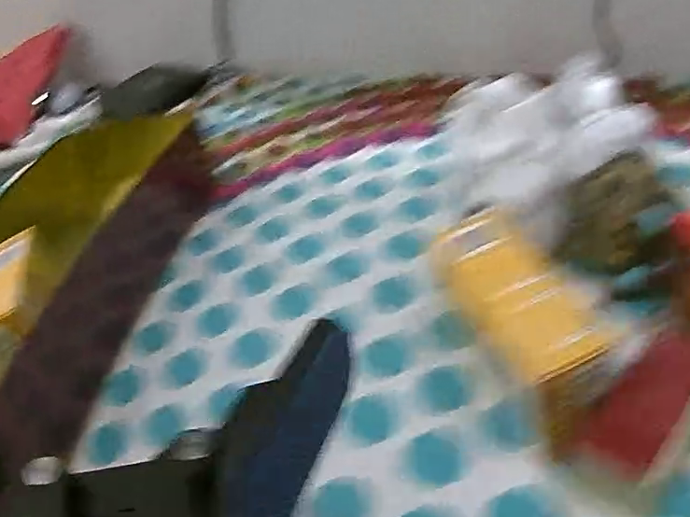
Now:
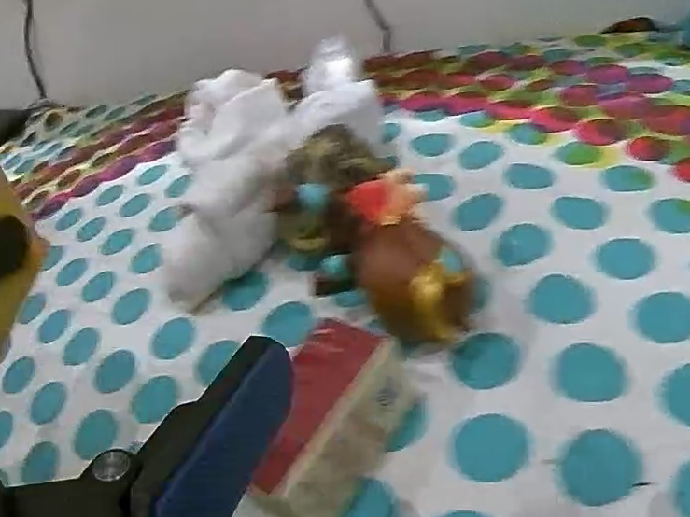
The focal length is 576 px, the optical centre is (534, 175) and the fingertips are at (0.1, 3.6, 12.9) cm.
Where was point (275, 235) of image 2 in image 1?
[562, 240]
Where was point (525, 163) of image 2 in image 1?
out of view
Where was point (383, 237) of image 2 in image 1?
out of view
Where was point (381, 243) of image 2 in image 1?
out of view
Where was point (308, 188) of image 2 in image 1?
[639, 211]
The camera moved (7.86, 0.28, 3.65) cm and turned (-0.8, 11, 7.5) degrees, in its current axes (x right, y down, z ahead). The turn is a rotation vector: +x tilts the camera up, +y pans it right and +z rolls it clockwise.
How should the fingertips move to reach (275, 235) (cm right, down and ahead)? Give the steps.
Match in image 1: (562, 240)
Lens distortion: too large to triangulate
Depth ~ 23.9 cm
Right of the camera ~ -11.6 cm
Down from the camera ~ 2.7 cm
Offset = (right, down, depth) - fingertips = (-11.6, 2.7, 23.9) - (0.1, 3.6, 12.9) = (-11.7, -0.9, 11.0) cm
Between the fingers? no
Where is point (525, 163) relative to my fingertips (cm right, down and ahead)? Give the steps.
Match in image 1: out of view, so can't triangulate
Depth ~ 28.4 cm
Right of the camera = (x - centre x) * depth / focal length = (525 - 534) * 28.4 / 576 = -0.4 cm
Down from the camera = (y - centre y) * depth / focal length = (163 - 175) * 28.4 / 576 = -0.6 cm
Offset = (right, down, depth) - fingertips = (-0.4, -0.6, 28.4) - (0.1, 3.6, 12.9) = (-0.5, -4.2, 15.5) cm
Between the fingers? no
